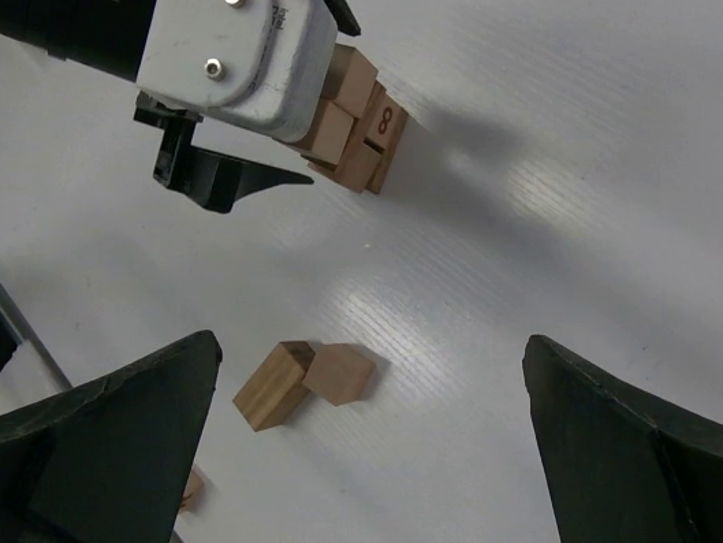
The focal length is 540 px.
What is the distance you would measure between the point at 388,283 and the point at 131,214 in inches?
10.35

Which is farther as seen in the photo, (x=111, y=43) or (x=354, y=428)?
(x=354, y=428)

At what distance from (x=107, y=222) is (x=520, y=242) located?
37.6 centimetres

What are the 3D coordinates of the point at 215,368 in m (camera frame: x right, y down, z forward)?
(-0.041, 0.027, 0.153)

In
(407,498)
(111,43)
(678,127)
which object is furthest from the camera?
(407,498)

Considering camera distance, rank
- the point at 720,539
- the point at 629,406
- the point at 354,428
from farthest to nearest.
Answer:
the point at 354,428, the point at 629,406, the point at 720,539

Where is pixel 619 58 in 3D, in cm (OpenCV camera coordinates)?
(15.2, -12.6, 30.9)

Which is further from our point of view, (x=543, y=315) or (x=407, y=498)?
(x=407, y=498)

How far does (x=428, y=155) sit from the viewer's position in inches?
14.17

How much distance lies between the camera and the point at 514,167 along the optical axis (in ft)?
1.088

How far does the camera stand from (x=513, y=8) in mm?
342

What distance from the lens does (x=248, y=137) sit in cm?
43.4

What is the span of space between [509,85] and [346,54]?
113 millimetres

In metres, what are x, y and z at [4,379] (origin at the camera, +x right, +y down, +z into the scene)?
(-0.355, 0.108, 0.546)

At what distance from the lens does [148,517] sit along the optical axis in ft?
0.364

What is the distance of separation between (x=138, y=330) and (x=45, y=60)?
12.53 inches

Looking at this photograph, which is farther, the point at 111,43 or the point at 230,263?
the point at 230,263

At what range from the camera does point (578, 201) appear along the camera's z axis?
312mm

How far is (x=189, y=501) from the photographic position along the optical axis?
42.5cm

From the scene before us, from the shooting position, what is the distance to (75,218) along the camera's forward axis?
52.5cm

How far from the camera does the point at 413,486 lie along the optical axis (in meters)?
0.344

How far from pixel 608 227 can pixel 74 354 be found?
47.0cm

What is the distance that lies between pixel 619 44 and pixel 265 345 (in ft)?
1.016
